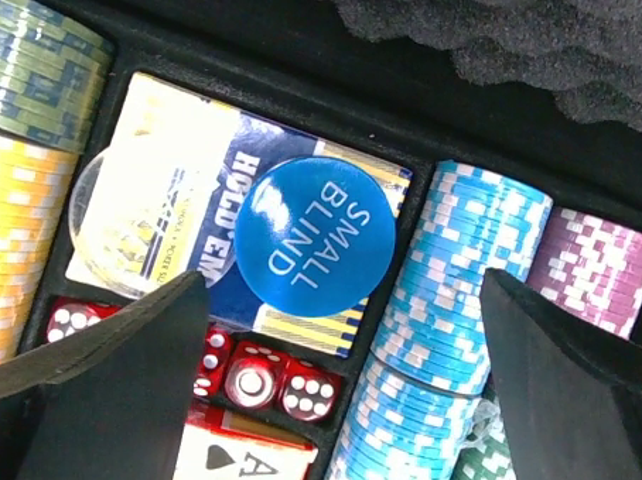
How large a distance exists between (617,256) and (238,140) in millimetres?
124

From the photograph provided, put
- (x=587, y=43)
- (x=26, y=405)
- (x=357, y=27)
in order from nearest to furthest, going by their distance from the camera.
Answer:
1. (x=26, y=405)
2. (x=587, y=43)
3. (x=357, y=27)

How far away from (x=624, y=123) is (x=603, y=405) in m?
0.122

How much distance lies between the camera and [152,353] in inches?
4.44

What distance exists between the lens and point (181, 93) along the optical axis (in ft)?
0.551

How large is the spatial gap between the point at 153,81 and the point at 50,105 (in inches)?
1.15

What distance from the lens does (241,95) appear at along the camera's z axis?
170 mm

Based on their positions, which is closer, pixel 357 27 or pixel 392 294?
pixel 357 27

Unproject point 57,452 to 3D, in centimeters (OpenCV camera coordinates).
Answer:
(-3.6, 2.9, 8.1)

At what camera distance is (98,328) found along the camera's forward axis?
0.353 feet

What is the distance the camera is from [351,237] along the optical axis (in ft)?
0.533

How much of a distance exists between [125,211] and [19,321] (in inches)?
1.75

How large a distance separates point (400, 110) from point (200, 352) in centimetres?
8.8

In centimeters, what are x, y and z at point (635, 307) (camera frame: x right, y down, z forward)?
(10.2, 2.2, 17.3)

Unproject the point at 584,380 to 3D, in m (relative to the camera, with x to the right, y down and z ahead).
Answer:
(0.038, 0.020, 0.078)

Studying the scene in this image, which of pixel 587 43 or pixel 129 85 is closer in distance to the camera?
pixel 587 43

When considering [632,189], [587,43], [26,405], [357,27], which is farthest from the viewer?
[632,189]

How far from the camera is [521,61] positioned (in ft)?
0.481

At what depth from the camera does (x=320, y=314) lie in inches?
6.63

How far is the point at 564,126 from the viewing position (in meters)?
0.164

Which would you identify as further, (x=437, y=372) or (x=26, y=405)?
(x=437, y=372)

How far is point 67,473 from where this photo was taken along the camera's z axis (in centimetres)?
8.3

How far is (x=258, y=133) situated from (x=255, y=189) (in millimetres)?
21
